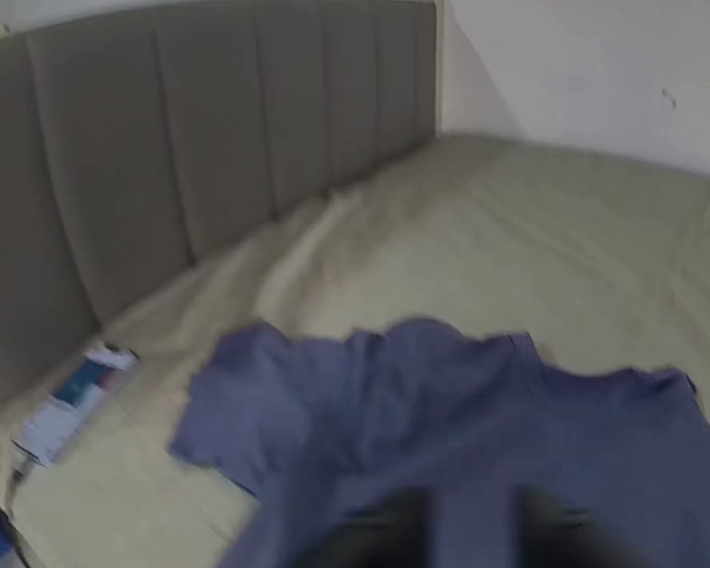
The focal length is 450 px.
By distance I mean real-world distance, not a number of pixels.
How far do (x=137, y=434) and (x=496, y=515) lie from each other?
302 millimetres

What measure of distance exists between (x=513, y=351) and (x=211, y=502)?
276 mm

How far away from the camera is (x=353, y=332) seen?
0.443m

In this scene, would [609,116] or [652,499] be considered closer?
[652,499]

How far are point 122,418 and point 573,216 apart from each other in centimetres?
66.1

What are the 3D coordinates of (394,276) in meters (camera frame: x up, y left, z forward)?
(0.009, -0.047, 0.542)

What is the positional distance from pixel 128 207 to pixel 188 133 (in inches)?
4.80

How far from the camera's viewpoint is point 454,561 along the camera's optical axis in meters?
0.242

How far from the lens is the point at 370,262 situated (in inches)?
22.63

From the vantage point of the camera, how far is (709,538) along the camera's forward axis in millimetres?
206

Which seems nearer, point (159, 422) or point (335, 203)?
point (159, 422)

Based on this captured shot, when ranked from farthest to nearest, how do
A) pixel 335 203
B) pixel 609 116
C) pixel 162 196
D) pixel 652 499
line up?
pixel 609 116 → pixel 335 203 → pixel 162 196 → pixel 652 499

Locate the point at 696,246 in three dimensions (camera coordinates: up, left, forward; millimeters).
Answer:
(61, -499, 535)

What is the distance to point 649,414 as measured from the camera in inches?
11.77

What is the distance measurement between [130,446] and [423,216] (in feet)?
1.678

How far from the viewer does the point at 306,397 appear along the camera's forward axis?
1.168 ft

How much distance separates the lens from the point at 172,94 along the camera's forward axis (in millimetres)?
513

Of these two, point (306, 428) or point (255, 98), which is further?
point (255, 98)

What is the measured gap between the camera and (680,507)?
23.3cm

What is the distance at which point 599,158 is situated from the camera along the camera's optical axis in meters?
0.916

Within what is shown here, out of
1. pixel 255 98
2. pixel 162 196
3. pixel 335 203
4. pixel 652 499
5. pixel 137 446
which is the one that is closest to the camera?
pixel 652 499

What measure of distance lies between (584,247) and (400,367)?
349mm

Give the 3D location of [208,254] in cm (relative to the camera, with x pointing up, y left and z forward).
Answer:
(4.1, 21.0, 63.0)
